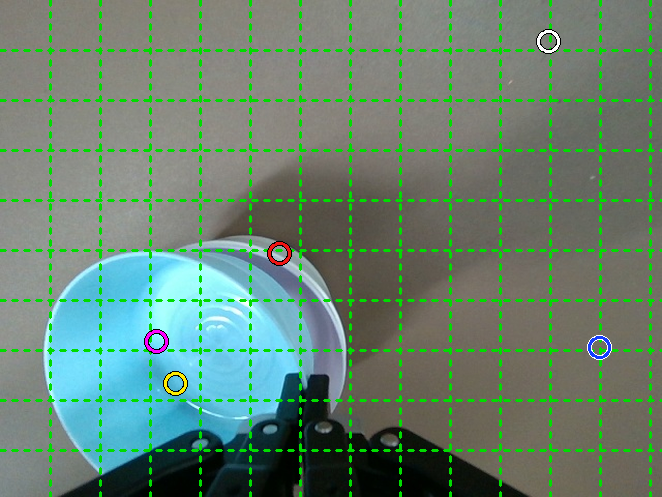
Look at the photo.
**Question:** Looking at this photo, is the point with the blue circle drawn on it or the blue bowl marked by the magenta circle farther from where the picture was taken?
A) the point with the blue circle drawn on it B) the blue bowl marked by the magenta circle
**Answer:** A) the point with the blue circle drawn on it

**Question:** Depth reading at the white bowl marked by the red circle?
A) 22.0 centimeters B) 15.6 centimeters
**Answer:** A) 22.0 centimeters

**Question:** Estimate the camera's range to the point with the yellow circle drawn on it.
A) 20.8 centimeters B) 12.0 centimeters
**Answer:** A) 20.8 centimeters

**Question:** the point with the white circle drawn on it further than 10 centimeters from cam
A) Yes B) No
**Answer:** A) Yes

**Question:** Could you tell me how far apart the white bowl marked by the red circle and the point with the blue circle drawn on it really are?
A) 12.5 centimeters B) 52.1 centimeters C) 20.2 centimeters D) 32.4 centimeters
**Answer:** C) 20.2 centimeters

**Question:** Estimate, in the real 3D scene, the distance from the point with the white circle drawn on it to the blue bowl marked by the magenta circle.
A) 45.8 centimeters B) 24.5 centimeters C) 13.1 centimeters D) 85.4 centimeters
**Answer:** B) 24.5 centimeters

